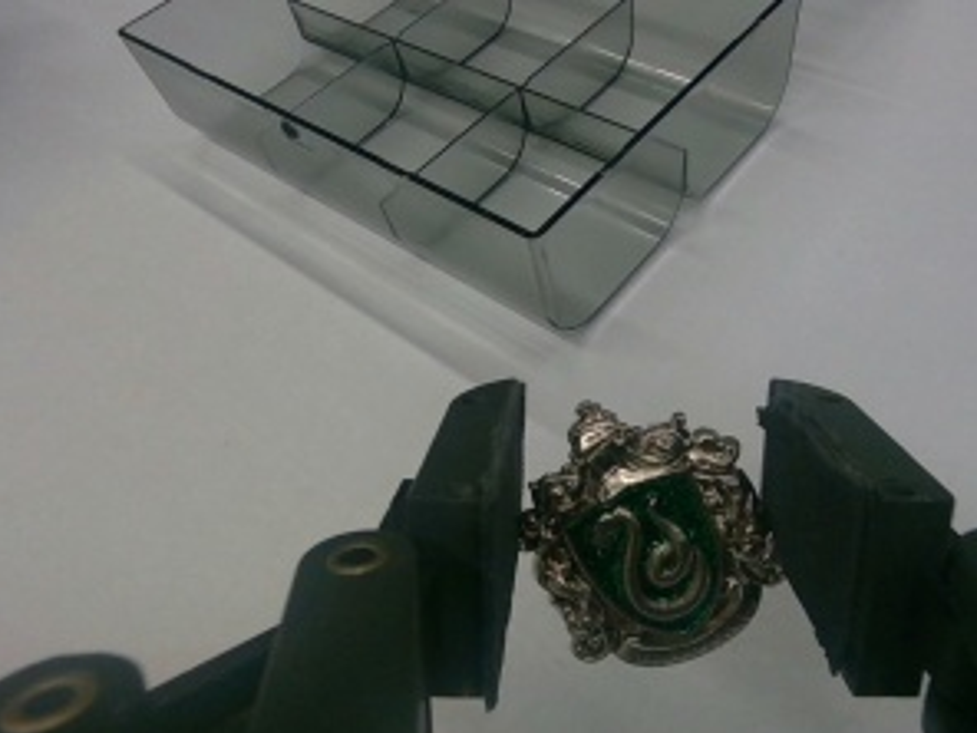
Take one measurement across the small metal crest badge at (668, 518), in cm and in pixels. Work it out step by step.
Actual span ≈ 3.1 cm
Endpoints: (537, 567), (754, 488)
Apparent span = √((754 − 537)² + (567 − 488)²) = 231 px
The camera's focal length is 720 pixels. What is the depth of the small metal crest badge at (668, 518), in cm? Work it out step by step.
Distance from the camera = focal length × actual span ÷ apparent span = 720 × 3.1 ÷ 231 = 9.7 cm
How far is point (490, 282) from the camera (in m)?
0.19
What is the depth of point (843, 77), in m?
0.24
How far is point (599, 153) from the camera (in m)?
0.22
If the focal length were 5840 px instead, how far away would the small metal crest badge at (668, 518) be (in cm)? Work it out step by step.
Distance from the camera = focal length × actual span ÷ apparent span = 5840 × 3.1 ÷ 231 = 78.4 cm
